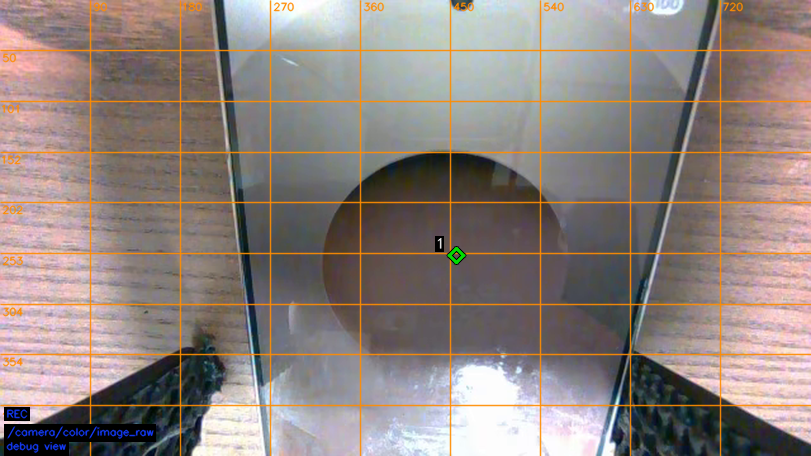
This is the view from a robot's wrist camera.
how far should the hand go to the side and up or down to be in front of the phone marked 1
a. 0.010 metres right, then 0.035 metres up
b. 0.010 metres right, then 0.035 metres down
a
